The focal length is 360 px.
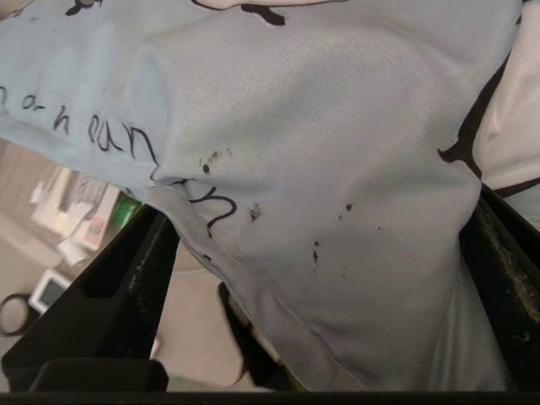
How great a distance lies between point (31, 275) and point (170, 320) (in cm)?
24.0

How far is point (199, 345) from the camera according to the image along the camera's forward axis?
38.7 centimetres

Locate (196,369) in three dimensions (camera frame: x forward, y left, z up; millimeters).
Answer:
(384, 76, -174)

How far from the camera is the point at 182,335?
0.395 meters

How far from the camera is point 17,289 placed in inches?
20.44

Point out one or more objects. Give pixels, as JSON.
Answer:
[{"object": "penguin pillow", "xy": [300, 140]}]

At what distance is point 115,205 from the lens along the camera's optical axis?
434 millimetres

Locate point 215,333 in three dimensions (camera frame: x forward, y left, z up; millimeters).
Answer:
(384, 57, -137)

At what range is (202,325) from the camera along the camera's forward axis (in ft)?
1.282

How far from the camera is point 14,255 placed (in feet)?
1.769

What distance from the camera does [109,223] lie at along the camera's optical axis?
17.12 inches

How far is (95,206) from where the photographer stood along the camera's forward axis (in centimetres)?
45.2
